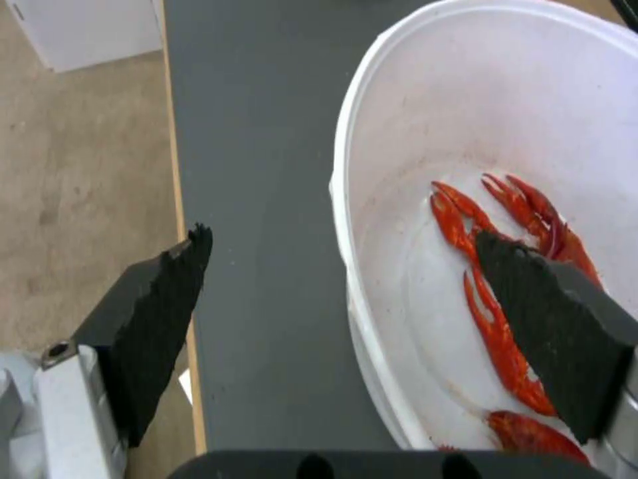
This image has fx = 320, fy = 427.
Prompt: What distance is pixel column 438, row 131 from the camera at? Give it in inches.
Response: 9.3 inches

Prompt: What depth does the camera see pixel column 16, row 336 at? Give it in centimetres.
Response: 88.3 centimetres

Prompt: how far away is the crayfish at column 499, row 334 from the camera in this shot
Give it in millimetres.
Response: 202 millimetres

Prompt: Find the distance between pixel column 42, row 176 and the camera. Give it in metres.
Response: 1.059 metres

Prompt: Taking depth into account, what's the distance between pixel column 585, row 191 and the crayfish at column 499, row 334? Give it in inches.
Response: 3.9 inches

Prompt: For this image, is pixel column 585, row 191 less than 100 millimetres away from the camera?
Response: No

